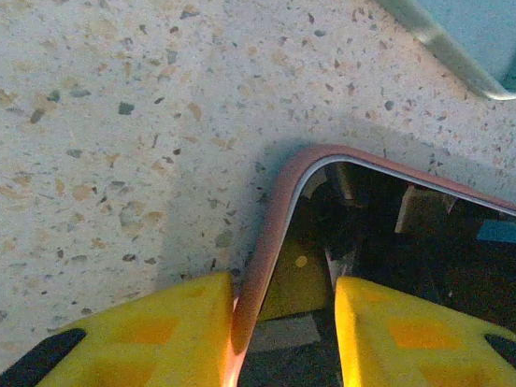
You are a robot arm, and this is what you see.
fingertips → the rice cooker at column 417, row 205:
Not in frame.
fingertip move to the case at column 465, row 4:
Right by 5.8 centimetres; up by 6.5 centimetres; forward by 6.0 centimetres.
